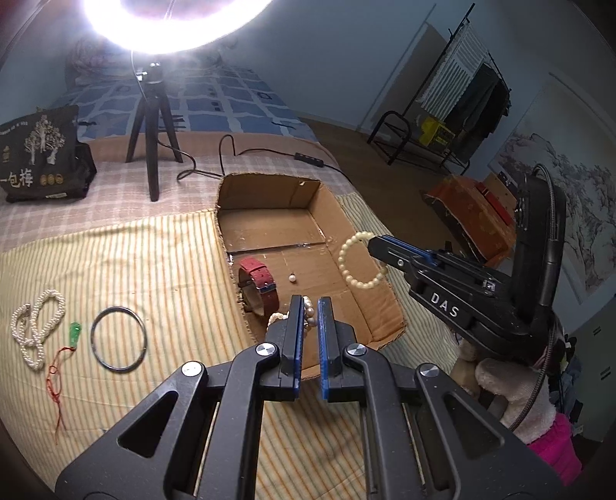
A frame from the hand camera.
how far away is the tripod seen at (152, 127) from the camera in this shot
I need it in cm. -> 25.4 cm
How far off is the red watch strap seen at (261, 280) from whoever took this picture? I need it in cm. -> 22.2 cm
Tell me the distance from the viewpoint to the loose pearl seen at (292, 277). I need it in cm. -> 30.1 cm
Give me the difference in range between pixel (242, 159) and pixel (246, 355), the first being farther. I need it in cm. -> 37.3 cm
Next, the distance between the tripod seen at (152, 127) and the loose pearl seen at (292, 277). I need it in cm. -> 29.3 cm
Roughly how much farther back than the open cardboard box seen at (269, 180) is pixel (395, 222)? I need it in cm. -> 88.5 cm
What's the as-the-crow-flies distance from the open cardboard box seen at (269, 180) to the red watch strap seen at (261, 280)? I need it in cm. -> 17.0 cm
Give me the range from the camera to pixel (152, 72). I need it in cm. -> 20.5 cm
